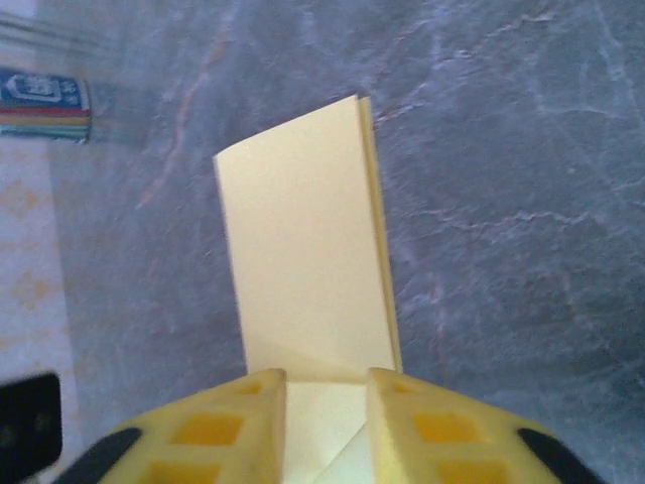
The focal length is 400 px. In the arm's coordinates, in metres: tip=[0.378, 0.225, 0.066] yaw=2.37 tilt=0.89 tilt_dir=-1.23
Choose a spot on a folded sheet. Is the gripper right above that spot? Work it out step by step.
Folded sheet: at (303, 262)
Going straight down, the gripper lands at: (440, 338)
Gap right in the image ≈ -0.066 m
Gap up in the image ≈ 0.016 m
Image right, in the arm's axes = (cos(yaw), sin(yaw)) = (cos(2.37), sin(2.37)) = (-0.717, 0.697)
Image up, in the arm's axes = (-sin(yaw), cos(yaw)) = (-0.697, -0.717)
Move = gap right × image right + gap up × image up = -0.066 × (-0.717, 0.697) + 0.016 × (-0.697, -0.717) = (0.036, -0.057) m
Target = tip + move = (0.378, 0.225) + (0.036, -0.057) = (0.414, 0.168) m
Length of the move = √(0.036² + (-0.057)²) = 0.067 m
Lined up (within 0.02 m)? 0.067 ≥ 0.02, so no
